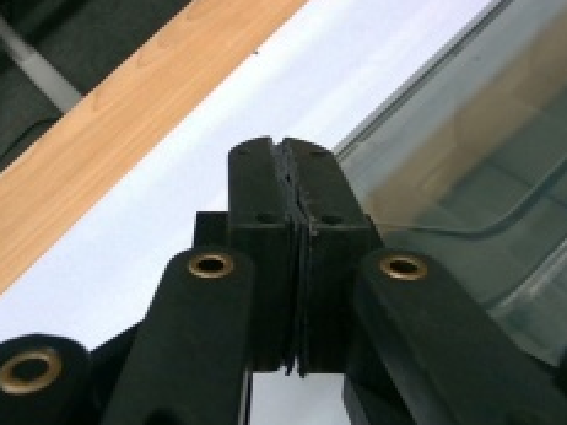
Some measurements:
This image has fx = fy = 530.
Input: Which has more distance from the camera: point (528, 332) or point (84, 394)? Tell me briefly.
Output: Farther: point (528, 332)
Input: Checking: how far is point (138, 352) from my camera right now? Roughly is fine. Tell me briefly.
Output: Depth: 6 centimeters.
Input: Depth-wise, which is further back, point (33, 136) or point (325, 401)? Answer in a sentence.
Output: That's point (33, 136).
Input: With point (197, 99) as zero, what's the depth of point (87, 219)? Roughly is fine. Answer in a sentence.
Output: Depth difference is -5 centimeters.
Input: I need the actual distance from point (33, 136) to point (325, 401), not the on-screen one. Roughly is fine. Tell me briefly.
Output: About 134 centimeters, straight-line.
